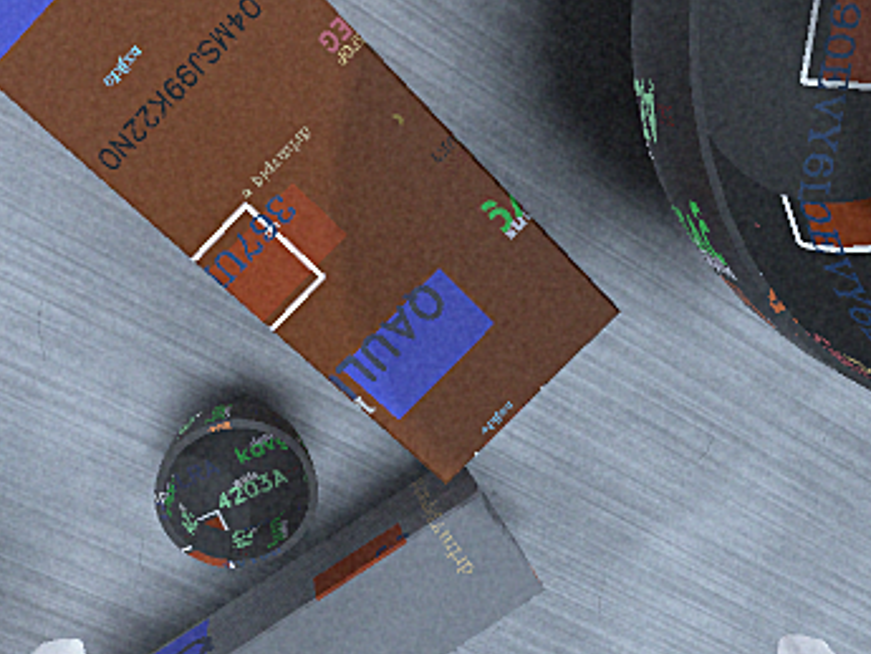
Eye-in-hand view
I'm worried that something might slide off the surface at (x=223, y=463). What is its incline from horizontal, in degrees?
0

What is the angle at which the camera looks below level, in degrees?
72

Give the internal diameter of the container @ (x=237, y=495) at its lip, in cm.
3

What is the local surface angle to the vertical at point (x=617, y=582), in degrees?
90

